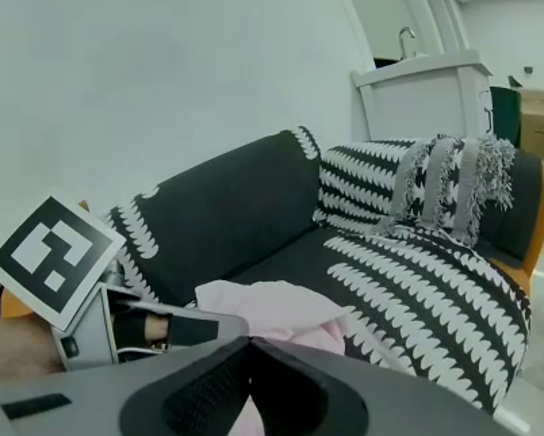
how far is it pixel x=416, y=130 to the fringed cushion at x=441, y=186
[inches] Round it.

It comes to 19 in.

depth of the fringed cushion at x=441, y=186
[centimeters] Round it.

Approximately 34 cm.

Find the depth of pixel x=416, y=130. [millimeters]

It's 673 mm away.

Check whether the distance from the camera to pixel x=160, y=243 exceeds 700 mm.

No

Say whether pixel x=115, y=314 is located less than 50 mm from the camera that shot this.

No

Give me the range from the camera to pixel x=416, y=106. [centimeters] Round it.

Around 63 cm.

